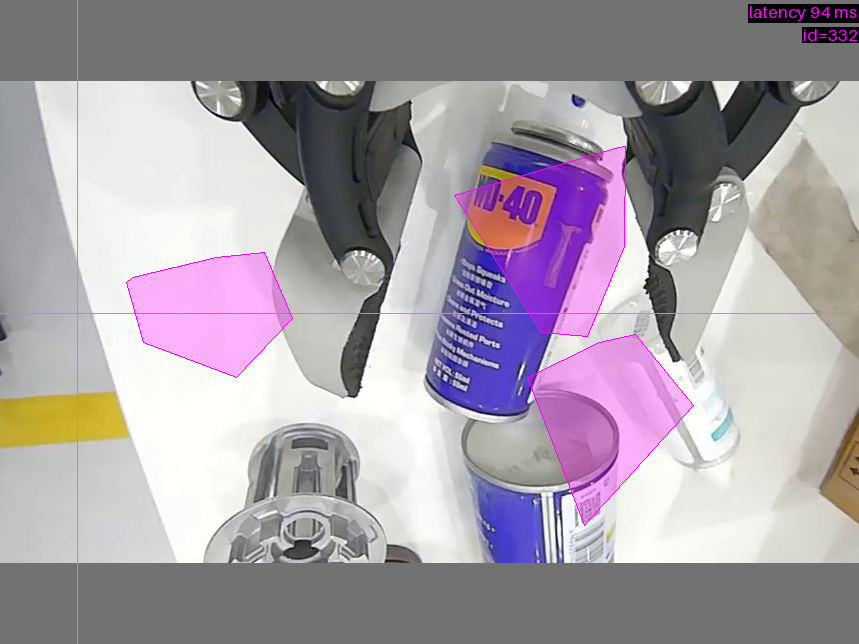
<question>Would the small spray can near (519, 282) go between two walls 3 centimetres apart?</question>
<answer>No</answer>
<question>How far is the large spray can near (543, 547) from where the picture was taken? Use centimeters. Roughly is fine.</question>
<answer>Depth: 18 centimetres.</answer>
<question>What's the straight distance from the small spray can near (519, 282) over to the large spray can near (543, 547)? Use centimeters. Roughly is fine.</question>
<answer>Looks like 11 centimetres.</answer>
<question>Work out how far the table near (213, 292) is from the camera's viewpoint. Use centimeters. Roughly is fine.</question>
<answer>Roughly 16 centimetres from the viewpoint.</answer>
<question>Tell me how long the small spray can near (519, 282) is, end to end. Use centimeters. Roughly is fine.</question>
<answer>My estimate is 10 centimetres.</answer>
